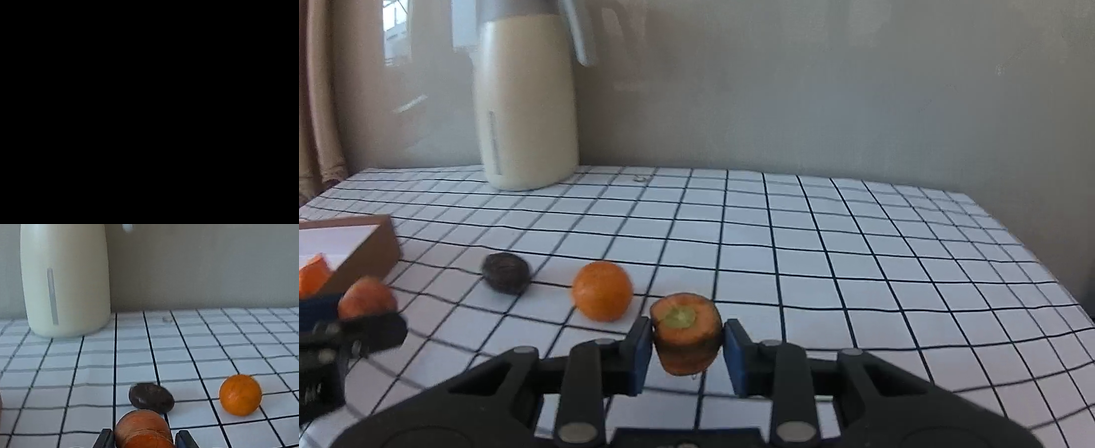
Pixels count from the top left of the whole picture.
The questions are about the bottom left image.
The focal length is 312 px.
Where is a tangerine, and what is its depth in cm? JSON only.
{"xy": [240, 395], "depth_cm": 26.4}
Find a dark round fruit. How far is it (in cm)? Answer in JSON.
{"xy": [151, 398], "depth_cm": 27.3}
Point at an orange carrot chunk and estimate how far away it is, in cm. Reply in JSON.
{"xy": [146, 444], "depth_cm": 13.2}
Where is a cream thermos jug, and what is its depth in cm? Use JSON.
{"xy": [66, 250], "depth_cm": 38.6}
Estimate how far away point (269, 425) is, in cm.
26.4
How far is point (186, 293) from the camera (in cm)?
54.9
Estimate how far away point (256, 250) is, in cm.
52.0
